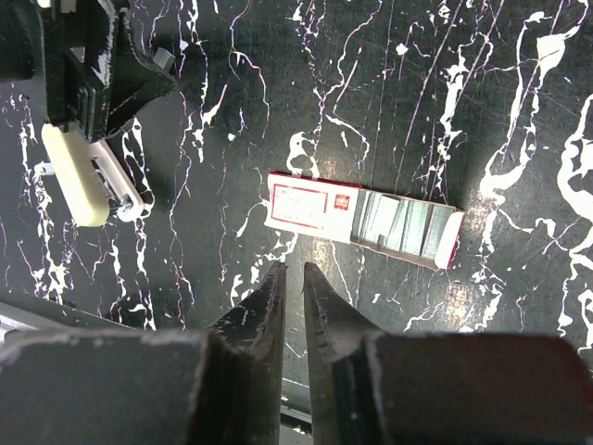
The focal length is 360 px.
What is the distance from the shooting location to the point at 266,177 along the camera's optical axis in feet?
0.912

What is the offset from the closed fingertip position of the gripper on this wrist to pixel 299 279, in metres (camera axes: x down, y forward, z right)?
(0.022, 0.134, 0.001)

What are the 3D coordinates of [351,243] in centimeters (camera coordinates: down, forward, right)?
(1.2, 25.1, 3.5)

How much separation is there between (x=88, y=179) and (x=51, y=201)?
12.8 centimetres

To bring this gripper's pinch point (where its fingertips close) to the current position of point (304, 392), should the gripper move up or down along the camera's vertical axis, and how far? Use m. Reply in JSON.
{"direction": "down", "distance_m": 0.119}

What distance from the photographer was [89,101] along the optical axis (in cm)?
20.7

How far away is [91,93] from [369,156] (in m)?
0.172

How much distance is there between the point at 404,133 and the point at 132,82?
18.1cm

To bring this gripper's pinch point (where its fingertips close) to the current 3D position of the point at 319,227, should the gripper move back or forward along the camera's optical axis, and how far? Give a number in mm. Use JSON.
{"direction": "forward", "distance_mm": 107}

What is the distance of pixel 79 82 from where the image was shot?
203mm

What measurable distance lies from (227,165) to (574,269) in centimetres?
24.4

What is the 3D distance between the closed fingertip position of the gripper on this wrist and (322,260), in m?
0.125

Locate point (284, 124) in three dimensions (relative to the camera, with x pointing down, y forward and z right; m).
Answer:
(-0.074, 0.264, -0.011)

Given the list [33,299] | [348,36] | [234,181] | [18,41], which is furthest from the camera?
[33,299]

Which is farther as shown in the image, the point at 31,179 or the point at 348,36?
the point at 31,179

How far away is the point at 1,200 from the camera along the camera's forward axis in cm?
41.4

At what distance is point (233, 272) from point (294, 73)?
0.163 metres

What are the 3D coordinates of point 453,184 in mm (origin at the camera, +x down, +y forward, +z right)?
(-26, 228, 97)

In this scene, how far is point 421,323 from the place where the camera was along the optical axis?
25.3cm

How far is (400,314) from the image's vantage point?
10.12 inches

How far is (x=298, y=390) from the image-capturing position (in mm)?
304

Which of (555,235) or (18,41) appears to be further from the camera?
(555,235)

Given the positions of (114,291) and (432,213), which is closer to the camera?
(432,213)

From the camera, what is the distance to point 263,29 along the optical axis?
10.11 inches

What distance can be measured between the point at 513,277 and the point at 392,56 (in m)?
0.158

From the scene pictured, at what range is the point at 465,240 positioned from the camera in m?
0.231

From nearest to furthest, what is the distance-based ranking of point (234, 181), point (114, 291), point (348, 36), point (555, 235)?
point (555, 235) → point (348, 36) → point (234, 181) → point (114, 291)
